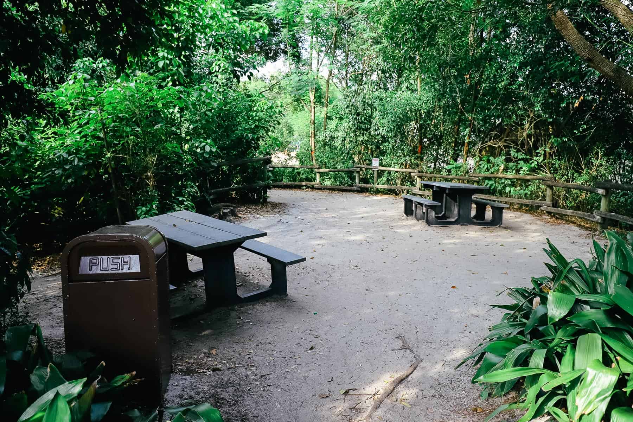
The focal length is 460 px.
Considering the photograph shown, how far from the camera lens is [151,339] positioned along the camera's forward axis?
2420 millimetres

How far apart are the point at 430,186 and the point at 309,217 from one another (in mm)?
2816

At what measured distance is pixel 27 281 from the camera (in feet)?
9.87

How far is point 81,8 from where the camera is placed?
3.20 meters

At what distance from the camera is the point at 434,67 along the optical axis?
39.9 feet

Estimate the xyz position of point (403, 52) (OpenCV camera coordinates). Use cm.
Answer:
(226, -413, 1184)

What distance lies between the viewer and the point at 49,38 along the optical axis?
127 inches

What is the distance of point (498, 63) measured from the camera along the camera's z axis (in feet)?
37.0

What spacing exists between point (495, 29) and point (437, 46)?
148 cm

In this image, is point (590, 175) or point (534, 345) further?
point (590, 175)

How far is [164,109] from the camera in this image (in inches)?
250

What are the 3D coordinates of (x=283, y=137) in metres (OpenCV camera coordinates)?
(-1.67, -3.69, 22.92)

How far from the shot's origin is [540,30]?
1001cm

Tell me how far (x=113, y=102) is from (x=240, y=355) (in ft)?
13.1

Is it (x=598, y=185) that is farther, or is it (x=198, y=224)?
(x=598, y=185)

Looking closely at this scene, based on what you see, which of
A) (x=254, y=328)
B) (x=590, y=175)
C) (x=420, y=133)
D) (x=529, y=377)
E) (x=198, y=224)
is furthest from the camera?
(x=420, y=133)

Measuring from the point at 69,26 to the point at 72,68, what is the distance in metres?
4.85

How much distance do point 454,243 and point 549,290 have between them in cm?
452

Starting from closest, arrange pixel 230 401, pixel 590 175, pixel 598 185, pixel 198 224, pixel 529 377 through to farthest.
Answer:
1. pixel 529 377
2. pixel 230 401
3. pixel 198 224
4. pixel 598 185
5. pixel 590 175

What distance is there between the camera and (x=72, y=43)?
3.60 metres

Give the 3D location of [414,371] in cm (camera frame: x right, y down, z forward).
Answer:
(69, 113, 321)

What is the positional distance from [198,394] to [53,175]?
14.9 ft

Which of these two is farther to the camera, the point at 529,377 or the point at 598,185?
the point at 598,185
